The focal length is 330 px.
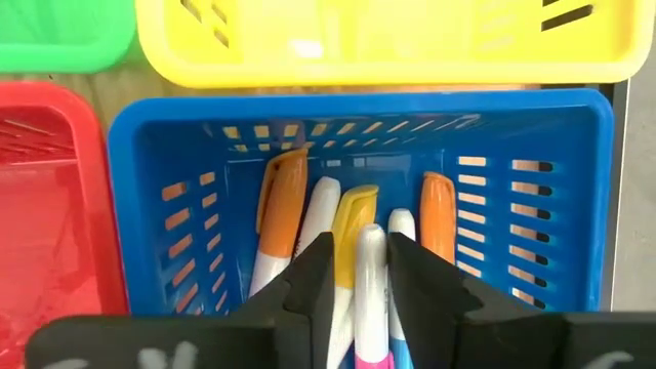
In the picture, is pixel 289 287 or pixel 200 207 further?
pixel 200 207

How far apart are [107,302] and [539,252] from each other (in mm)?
114

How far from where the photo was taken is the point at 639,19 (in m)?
0.079

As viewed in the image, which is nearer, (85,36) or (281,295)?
(281,295)

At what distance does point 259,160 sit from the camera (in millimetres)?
122

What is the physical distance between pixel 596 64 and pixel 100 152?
0.112 metres

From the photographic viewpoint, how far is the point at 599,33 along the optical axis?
85mm

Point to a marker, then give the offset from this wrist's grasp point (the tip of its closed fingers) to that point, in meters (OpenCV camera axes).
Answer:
(370, 297), offset (0.003, 0.018, -0.001)

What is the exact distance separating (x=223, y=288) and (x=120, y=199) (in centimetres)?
6.2

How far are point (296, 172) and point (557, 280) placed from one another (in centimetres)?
8.6

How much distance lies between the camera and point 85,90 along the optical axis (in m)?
0.109

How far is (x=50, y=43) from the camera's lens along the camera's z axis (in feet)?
0.347

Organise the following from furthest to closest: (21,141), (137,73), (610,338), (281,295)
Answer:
(137,73) → (21,141) → (281,295) → (610,338)

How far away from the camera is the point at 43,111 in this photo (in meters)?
0.062

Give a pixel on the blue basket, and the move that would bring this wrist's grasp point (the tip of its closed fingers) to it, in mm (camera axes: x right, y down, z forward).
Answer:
(154, 133), offset (-46, -29, -41)

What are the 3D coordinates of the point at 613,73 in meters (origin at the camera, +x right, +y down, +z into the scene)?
(0.069, -0.028, 0.081)

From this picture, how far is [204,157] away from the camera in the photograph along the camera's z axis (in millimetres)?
98

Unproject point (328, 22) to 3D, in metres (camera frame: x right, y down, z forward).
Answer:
(0.000, -0.059, 0.120)

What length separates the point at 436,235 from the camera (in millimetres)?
127
